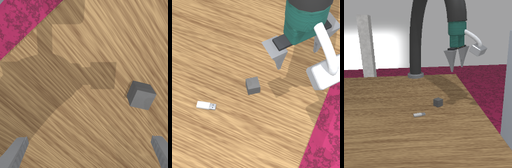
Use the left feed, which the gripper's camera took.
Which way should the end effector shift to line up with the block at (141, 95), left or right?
Right

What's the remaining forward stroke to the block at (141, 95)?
3.8 inches

